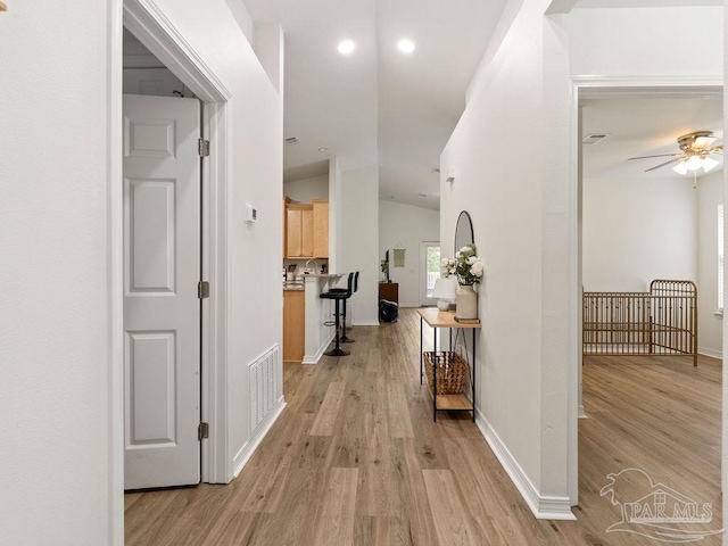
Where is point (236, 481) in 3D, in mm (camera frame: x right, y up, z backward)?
(-730, -1190, -2107)

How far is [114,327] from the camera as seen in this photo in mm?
1213

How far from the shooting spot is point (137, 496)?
6.50ft

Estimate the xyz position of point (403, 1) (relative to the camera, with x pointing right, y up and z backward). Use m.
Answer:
(0.32, 2.23, -3.03)

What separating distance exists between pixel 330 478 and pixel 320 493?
0.15 metres

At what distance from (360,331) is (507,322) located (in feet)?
16.9

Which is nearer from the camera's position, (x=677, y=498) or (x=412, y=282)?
(x=677, y=498)

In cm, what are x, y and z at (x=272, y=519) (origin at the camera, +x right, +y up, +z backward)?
(-44, -119, -179)

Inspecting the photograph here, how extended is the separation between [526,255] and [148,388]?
221 cm

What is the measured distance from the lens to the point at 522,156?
208 cm

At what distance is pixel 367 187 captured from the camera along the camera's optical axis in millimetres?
8203

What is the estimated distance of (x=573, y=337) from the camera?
1857 millimetres

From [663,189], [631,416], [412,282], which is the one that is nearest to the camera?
[631,416]

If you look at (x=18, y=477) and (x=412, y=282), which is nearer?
(x=18, y=477)

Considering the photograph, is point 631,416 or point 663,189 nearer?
point 631,416

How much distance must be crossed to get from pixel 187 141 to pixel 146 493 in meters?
1.95

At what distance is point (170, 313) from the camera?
2053 millimetres

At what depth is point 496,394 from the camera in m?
2.54

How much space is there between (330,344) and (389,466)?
12.7 feet

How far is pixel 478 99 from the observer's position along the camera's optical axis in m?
2.95

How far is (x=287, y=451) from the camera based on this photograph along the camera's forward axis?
2.47 meters

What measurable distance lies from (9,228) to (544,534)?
2.25m

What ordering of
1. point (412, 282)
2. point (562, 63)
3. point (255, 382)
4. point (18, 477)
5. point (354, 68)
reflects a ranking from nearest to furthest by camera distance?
1. point (18, 477)
2. point (562, 63)
3. point (255, 382)
4. point (354, 68)
5. point (412, 282)
